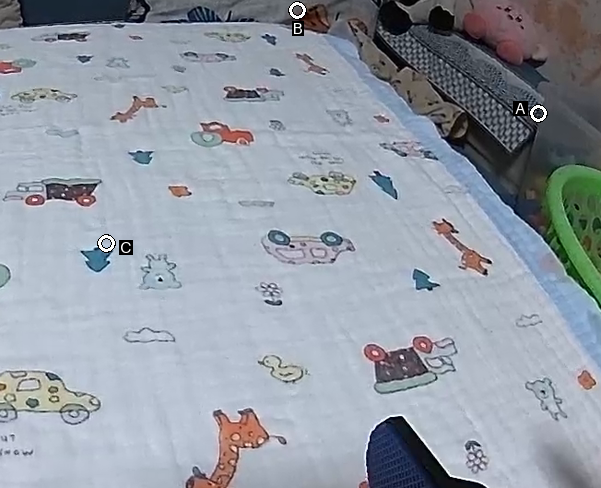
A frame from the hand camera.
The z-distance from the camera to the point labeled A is 106.2 cm.
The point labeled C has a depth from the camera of 28.8 cm.
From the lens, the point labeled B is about 124.1 cm away.
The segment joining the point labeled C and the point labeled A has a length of 101.1 cm.
